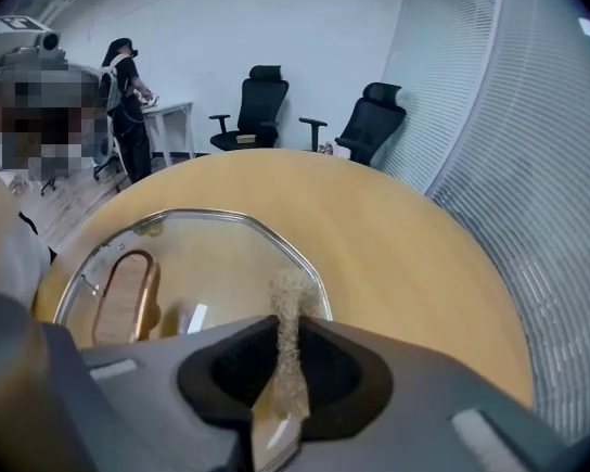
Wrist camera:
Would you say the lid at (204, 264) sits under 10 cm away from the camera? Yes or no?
no

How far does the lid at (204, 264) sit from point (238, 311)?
approx. 69 mm

